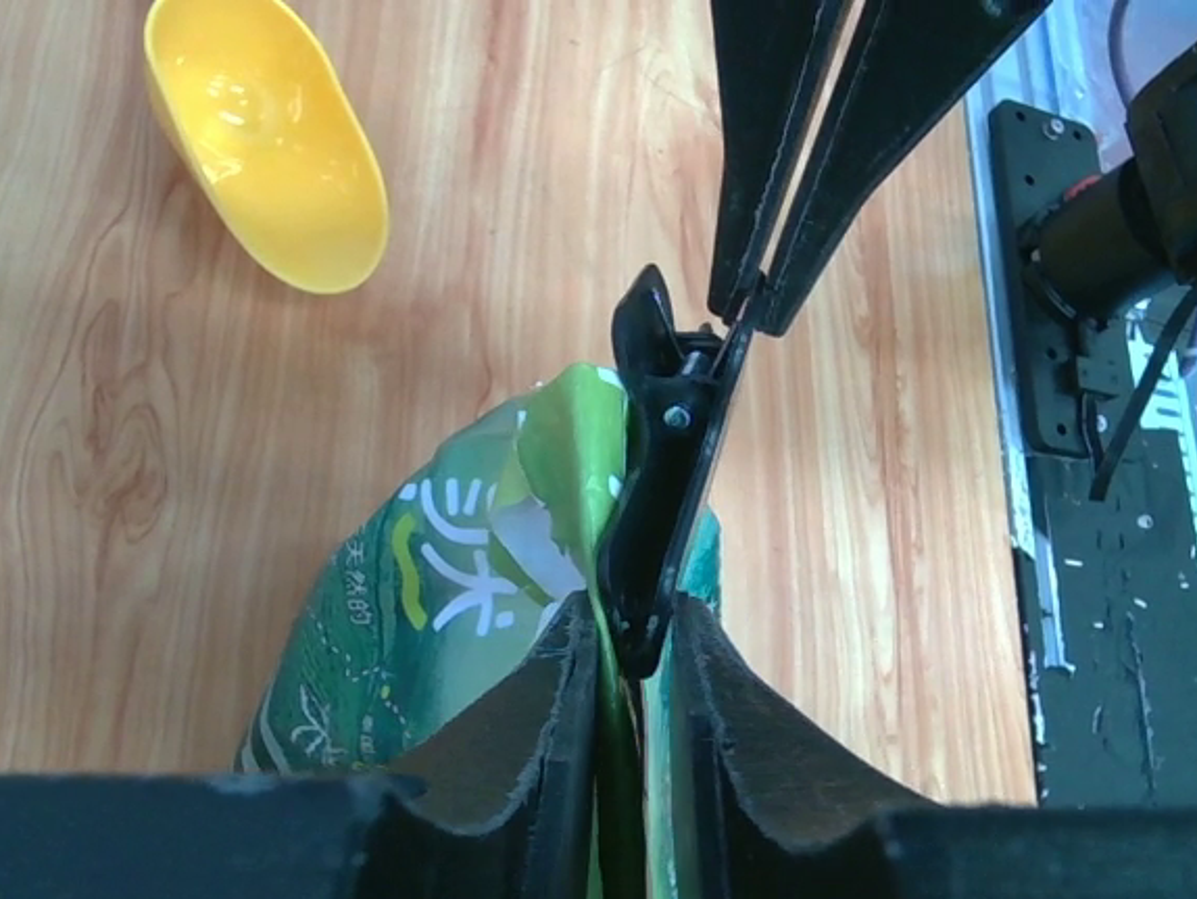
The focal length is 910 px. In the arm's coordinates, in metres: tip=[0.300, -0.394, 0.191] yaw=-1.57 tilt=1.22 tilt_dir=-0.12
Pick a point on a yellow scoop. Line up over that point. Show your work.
Yellow scoop: at (255, 115)
Going straight down, the gripper lands at: (635, 614)
Gap right in the image: about -0.094 m
Gap up in the image: about 0.199 m
Image right, in the arm's axes = (cos(yaw), sin(yaw)) = (cos(-1.57), sin(-1.57)) = (0.001, -1.000)
Image up, in the arm's axes = (-sin(yaw), cos(yaw)) = (1.000, 0.001)
Move = gap right * image right + gap up * image up = -0.094 * (0.001, -1.000) + 0.199 * (1.000, 0.001) = (0.199, 0.094) m
New position = tip + move = (0.300, -0.394) + (0.199, 0.094) = (0.499, -0.300) m
Length of the move = sqrt(0.199^2 + 0.094^2) = 0.220 m
Lined up before the move (within 0.02 m)? 0.220 >= 0.02, so no
